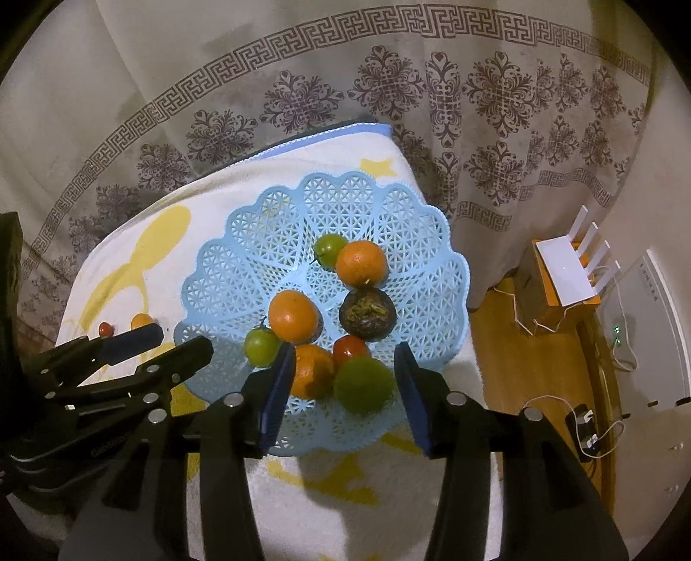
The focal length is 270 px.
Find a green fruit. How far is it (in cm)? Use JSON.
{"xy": [363, 384], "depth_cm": 13.9}
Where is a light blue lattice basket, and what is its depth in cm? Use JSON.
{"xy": [264, 256], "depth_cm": 24.0}
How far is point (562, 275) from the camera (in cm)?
58.1
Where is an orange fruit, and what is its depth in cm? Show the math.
Location: (293, 316)
Opposite edges: (267, 316), (318, 316)
Size in pixels = 318 - 267 = 51 px
Physical size ≈ 3.8 cm
Depth = focal length · physical size / size in pixels = 270 · 3.8 / 51 = 20.1 cm
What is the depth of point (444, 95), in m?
0.263
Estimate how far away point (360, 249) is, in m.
0.193
